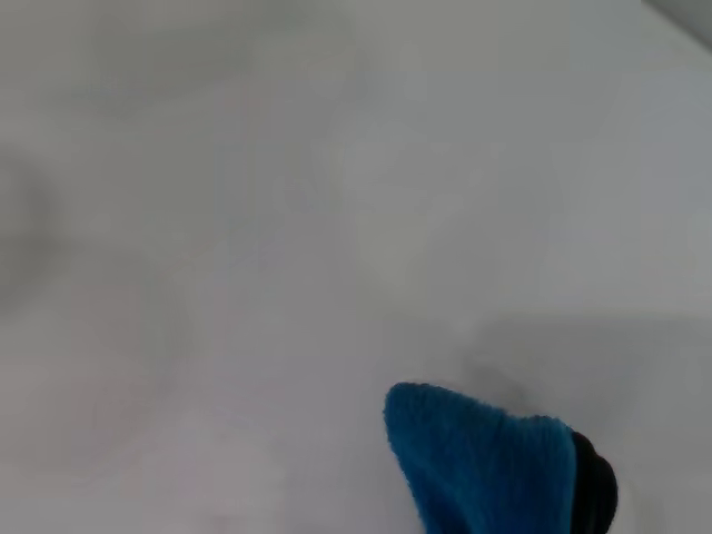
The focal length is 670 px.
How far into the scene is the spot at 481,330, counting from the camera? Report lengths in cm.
22.3 centimetres.
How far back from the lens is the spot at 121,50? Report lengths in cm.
25.4 centimetres.
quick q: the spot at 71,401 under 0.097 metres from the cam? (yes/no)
No.
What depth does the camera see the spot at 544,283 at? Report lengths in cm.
23.2 centimetres.
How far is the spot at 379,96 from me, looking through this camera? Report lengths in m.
0.254 metres.
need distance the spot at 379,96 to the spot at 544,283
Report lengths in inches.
3.6 inches.
